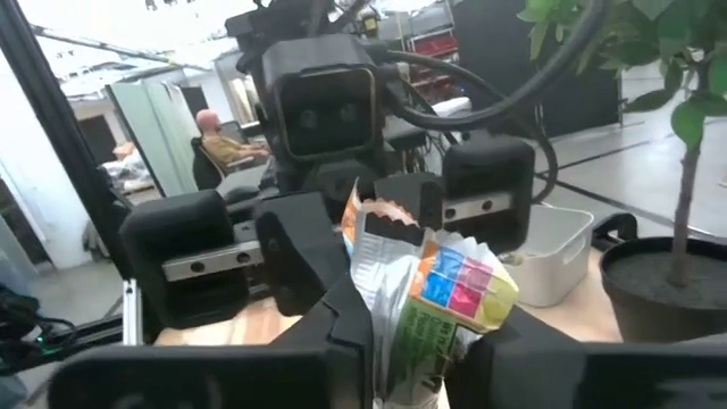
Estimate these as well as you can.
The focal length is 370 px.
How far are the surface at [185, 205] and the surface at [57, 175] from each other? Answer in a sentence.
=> The surface at [185, 205] and the surface at [57, 175] are 171.7 in apart.
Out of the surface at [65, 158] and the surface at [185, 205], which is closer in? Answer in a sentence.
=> Between the surface at [65, 158] and the surface at [185, 205], the one closer to the camera is the surface at [185, 205].
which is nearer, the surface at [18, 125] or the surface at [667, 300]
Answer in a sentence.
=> Between the surface at [18, 125] and the surface at [667, 300], the one closer to the camera is the surface at [667, 300].
